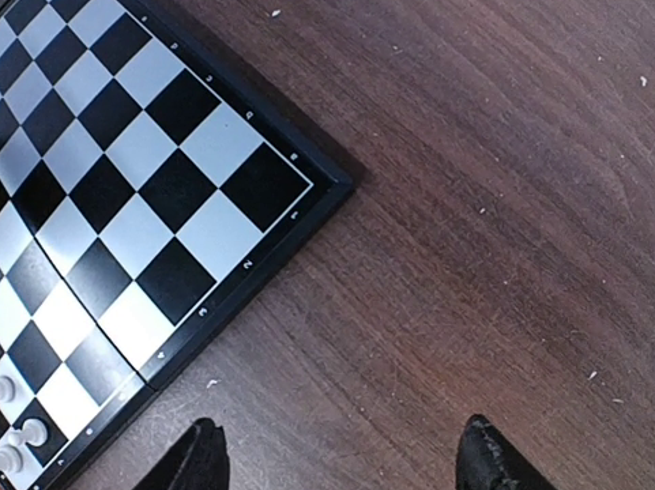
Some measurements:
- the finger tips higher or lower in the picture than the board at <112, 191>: Lower.
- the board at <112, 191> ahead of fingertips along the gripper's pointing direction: 5.5 inches.
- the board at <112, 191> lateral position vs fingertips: 4.6 inches left.
